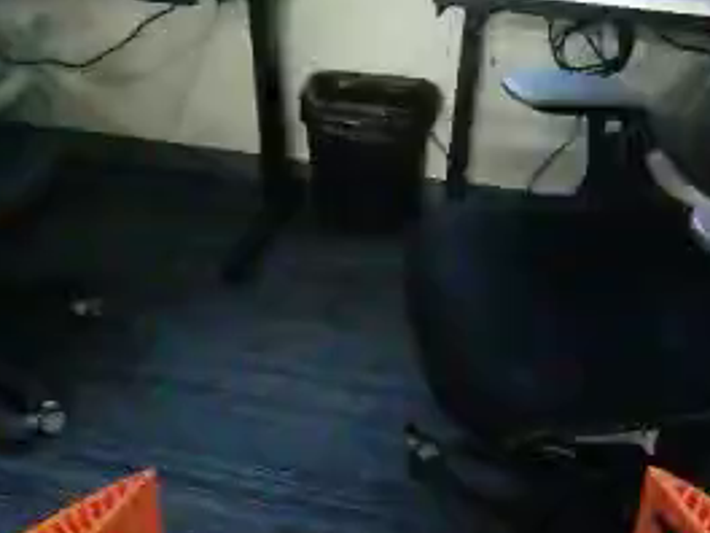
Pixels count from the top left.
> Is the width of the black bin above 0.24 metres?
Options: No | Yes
Yes
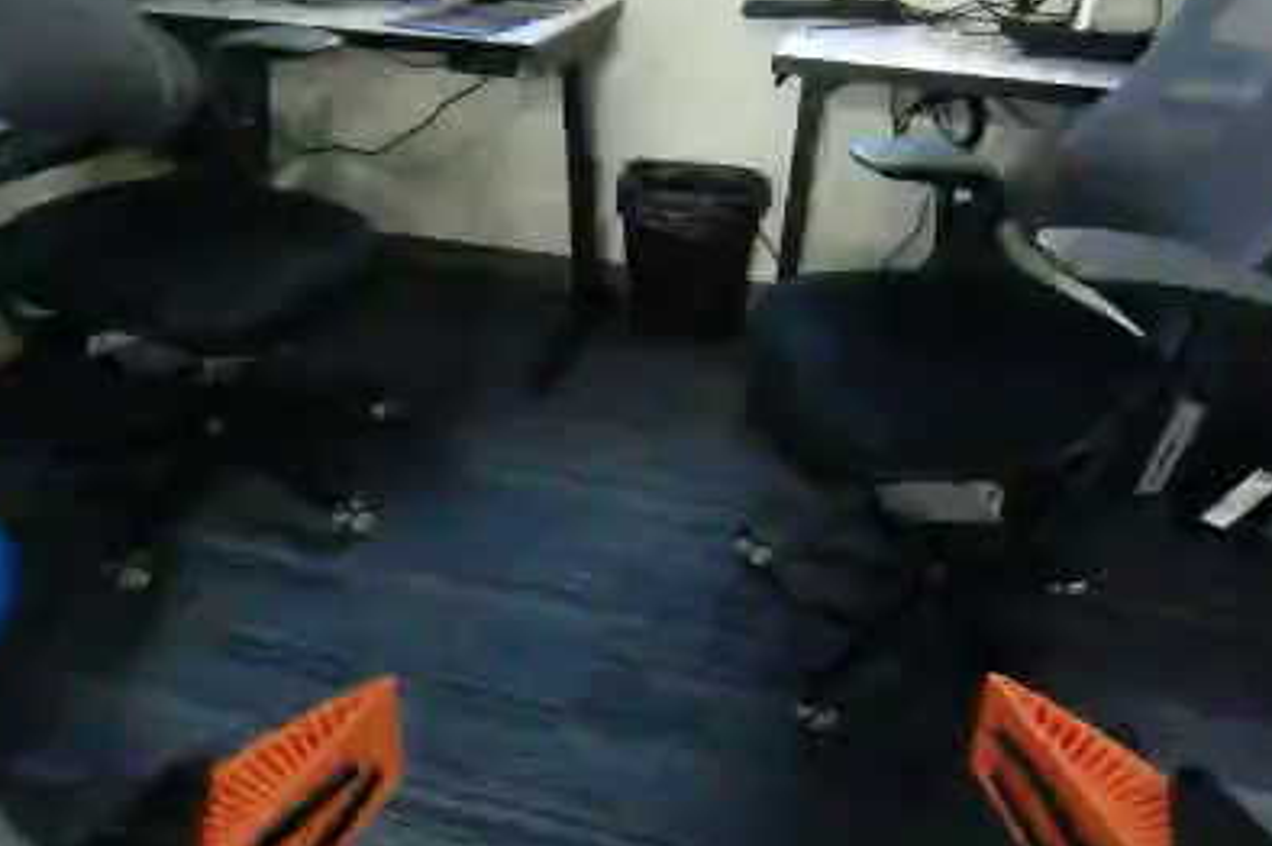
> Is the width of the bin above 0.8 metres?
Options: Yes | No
No
